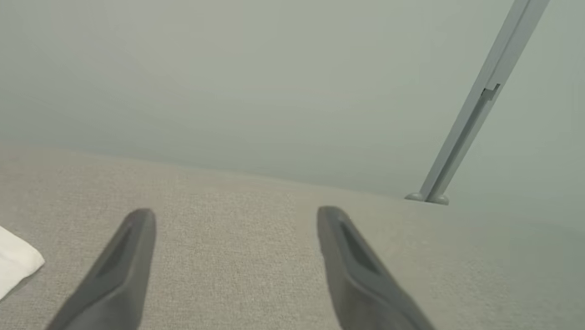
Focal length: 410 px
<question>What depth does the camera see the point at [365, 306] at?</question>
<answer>7.6 cm.</answer>
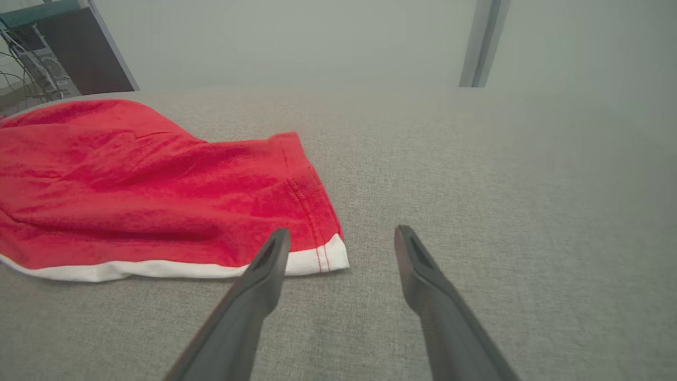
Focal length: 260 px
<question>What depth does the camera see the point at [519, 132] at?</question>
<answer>26.7 cm.</answer>
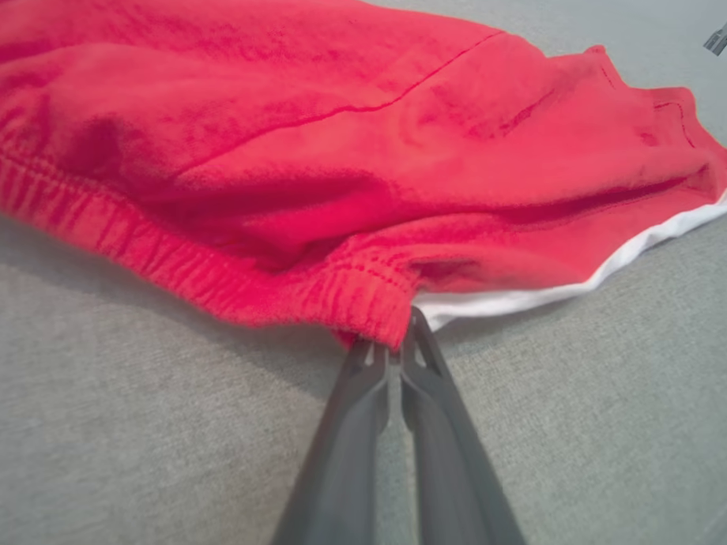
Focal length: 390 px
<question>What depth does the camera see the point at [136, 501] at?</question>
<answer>9.6 cm.</answer>
